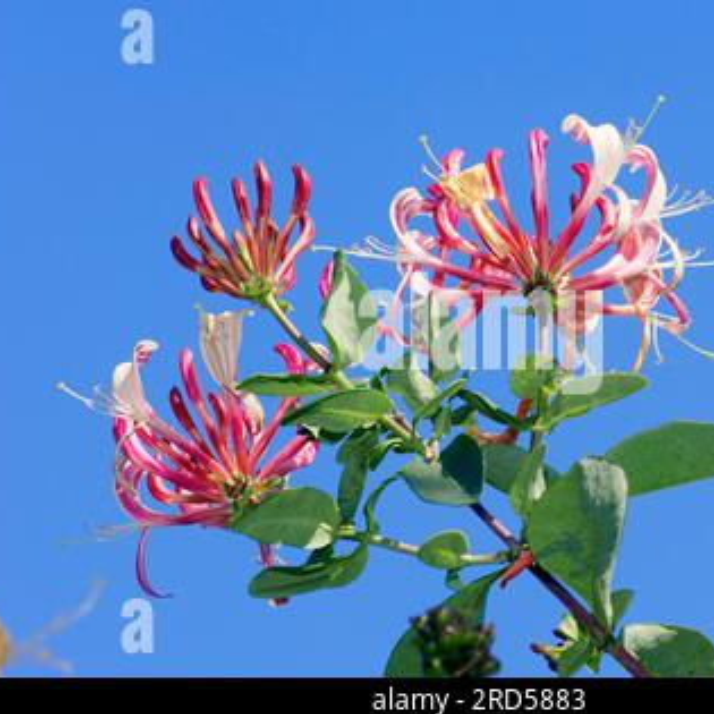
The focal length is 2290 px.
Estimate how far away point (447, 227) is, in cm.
65.9
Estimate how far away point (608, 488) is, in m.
0.519
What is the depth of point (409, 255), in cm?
65.4
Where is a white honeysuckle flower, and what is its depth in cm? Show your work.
Pixel: (227, 354)
Opposite edges: (202, 309), (259, 427)
Size in pixels = √((259 - 202)² + (427 - 309)²) = 131 px
Actual size ≈ 3.7 cm
Distance from the camera = focal length · actual size / size in pixels = 2290 · 3.7 / 131 = 64.7 cm
